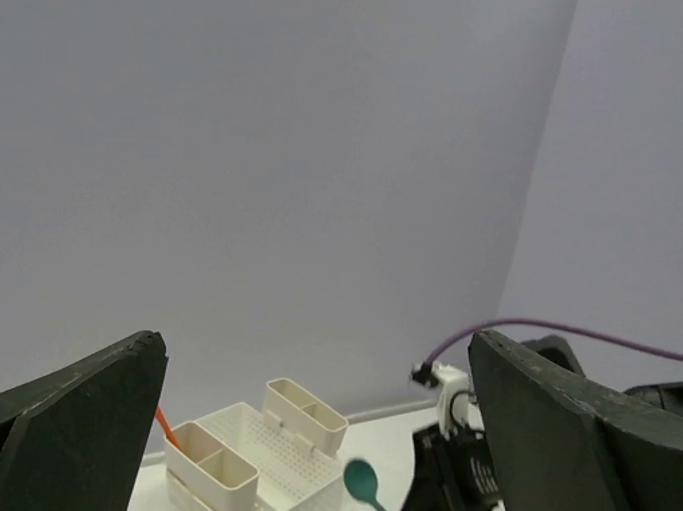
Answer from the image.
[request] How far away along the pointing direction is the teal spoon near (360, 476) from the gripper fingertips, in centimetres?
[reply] Estimated 10 cm.
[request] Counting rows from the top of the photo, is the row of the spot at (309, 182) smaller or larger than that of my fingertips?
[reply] The row number is smaller for the spot at (309, 182).
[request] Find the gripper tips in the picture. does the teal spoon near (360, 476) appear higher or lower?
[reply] In the picture, the teal spoon near (360, 476) appears lower than the gripper tips.
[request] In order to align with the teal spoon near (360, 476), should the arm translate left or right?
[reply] Right!
